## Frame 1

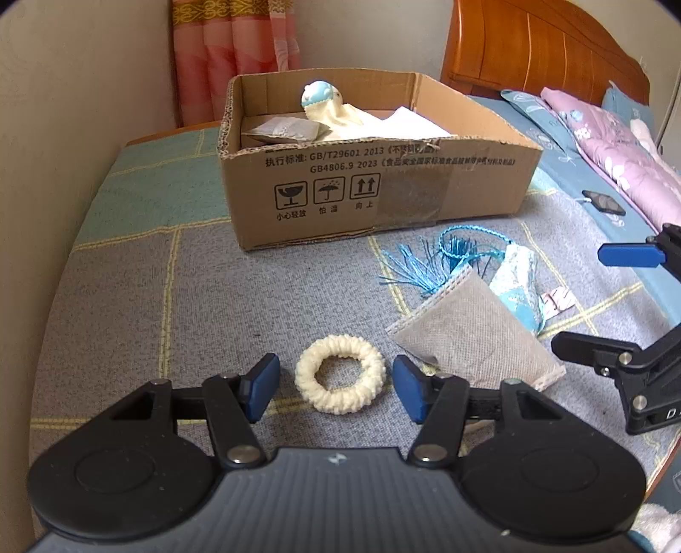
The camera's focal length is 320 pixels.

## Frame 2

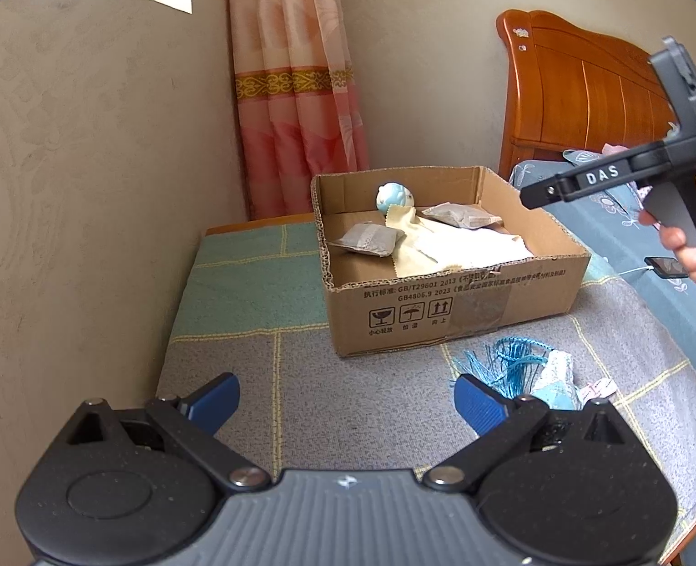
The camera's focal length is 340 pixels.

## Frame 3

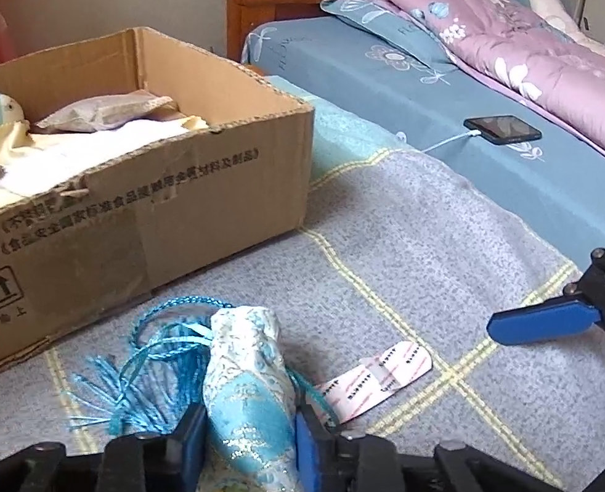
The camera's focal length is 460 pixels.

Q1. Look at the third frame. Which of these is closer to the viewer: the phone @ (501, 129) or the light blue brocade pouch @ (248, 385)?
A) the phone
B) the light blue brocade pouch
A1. B

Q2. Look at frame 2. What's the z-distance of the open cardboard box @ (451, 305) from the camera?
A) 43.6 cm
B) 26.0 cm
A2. B

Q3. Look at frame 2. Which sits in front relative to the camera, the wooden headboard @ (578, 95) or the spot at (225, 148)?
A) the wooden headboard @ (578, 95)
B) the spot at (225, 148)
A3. B

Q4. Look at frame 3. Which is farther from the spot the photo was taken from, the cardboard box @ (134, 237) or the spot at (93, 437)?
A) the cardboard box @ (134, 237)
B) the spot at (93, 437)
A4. A

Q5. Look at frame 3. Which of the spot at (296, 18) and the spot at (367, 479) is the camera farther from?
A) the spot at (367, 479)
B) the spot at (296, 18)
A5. B

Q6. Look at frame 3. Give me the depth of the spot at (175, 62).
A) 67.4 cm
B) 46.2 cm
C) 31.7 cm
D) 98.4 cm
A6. C

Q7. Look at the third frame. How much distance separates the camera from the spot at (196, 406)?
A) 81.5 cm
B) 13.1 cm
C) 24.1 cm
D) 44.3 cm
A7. B

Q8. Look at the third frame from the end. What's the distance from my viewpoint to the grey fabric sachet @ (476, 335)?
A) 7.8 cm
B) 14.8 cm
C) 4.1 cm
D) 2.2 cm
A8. B

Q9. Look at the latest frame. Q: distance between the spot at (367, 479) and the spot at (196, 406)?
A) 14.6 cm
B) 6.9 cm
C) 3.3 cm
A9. B

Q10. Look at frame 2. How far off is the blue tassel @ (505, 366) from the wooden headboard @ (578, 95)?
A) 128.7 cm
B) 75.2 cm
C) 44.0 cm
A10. A

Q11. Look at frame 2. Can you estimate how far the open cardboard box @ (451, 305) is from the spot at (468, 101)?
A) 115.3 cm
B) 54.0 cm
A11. A

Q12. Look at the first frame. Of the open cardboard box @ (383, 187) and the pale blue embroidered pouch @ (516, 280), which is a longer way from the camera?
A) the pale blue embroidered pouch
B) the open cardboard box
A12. B

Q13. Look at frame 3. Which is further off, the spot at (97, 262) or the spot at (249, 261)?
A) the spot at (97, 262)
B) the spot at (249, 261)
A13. B

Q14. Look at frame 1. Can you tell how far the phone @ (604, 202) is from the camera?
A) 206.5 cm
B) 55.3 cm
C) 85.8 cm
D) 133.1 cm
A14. B

